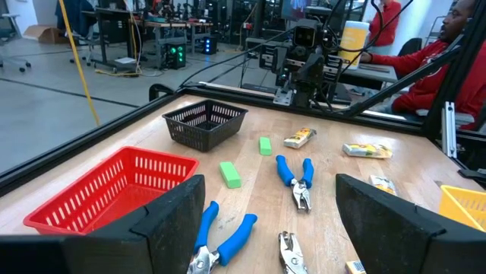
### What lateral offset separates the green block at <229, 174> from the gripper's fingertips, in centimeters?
Should be 3.6 cm left.

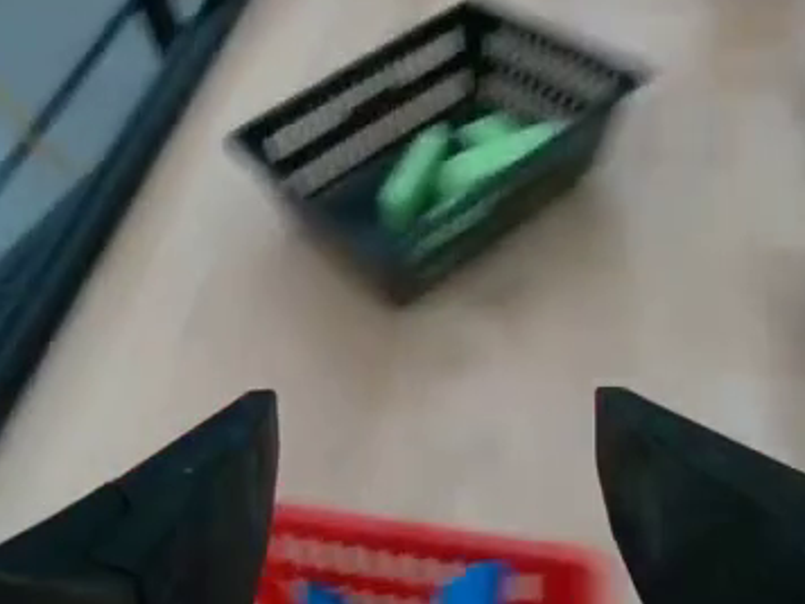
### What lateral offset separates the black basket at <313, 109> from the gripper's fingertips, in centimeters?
Should be 3.4 cm left.

